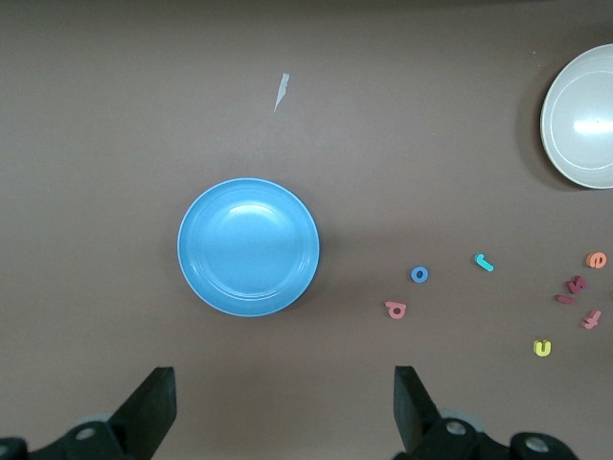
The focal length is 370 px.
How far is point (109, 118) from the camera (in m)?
0.51
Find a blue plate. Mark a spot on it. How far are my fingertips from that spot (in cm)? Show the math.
Where the fingertips would meet: pixel (286, 374), depth: about 16.4 cm
Blue plate: pixel (247, 244), depth: about 53.7 cm
Ahead = object depth - fingertip depth = 53.7 - 16.4 = 37.3 cm
Right of the fingertips: about -7.9 cm
Down from the fingertips: about -4.7 cm
Straight-line distance = sqrt(ahead^2 + right^2 + down^2) = sqrt(37.3^2 + (-7.9)^2 + (-4.7)^2) = 38.4 cm
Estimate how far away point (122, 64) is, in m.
0.50
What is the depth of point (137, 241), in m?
0.53
